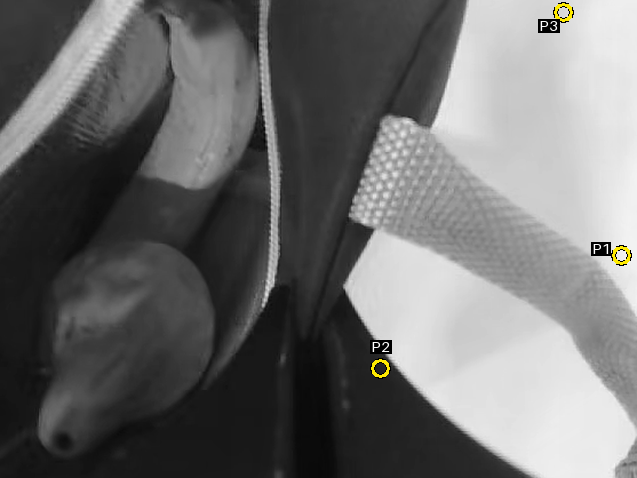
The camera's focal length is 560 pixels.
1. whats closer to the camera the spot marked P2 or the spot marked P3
spot marked P2
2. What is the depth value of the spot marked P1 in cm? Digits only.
31.7
